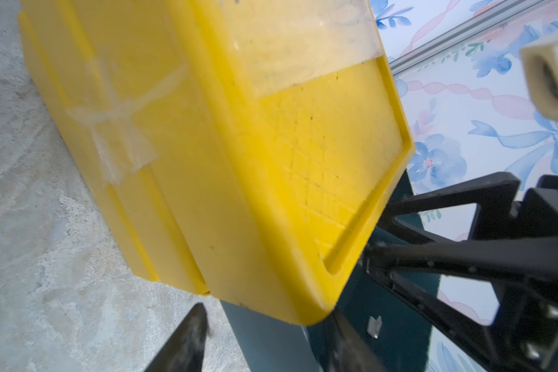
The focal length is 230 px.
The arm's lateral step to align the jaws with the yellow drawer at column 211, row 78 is 0.6 in left.
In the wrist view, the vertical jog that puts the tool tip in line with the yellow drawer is 3.2 in up.
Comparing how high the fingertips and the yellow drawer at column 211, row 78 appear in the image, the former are lower.
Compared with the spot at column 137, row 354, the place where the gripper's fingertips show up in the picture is higher.
